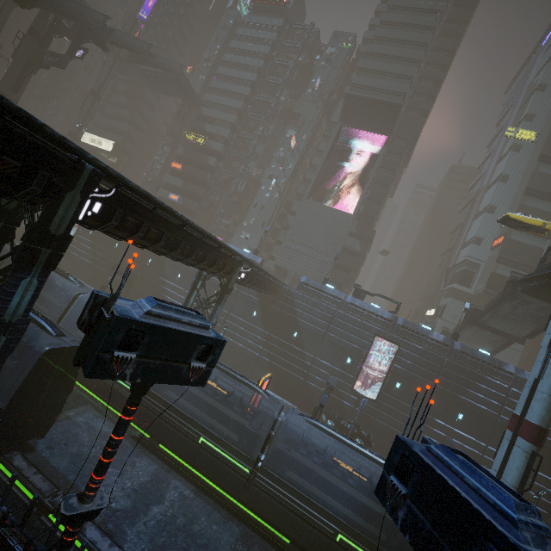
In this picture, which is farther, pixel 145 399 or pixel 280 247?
pixel 280 247

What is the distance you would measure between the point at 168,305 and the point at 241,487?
13.7 metres

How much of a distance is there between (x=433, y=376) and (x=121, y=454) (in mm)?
28097

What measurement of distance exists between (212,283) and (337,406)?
21.2 m

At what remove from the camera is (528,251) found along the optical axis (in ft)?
140

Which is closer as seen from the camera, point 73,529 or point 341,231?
point 73,529

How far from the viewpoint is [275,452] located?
1694 cm

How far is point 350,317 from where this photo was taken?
31.4 m

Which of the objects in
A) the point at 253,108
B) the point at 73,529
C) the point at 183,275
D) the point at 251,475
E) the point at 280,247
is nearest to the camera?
the point at 73,529

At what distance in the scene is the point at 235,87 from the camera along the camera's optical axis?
5281cm

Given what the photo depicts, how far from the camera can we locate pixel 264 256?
58031mm

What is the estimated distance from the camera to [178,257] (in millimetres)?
14602

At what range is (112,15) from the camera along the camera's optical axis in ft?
240

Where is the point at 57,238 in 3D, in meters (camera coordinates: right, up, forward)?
(-6.98, 1.17, 8.81)

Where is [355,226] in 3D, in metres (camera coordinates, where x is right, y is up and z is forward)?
(13.78, 8.33, 47.16)

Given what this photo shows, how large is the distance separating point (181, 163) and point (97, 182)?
48.9 meters

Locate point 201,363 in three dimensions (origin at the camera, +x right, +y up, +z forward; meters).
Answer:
(-1.70, -2.04, 6.38)

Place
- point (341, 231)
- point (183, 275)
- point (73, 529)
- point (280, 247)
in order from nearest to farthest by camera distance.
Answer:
point (73, 529) → point (183, 275) → point (341, 231) → point (280, 247)

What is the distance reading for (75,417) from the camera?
16609mm

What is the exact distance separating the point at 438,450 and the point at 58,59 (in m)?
50.7

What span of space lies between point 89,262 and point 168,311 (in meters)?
44.8

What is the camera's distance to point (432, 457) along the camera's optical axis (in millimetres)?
4855

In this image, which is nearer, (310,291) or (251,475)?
(251,475)
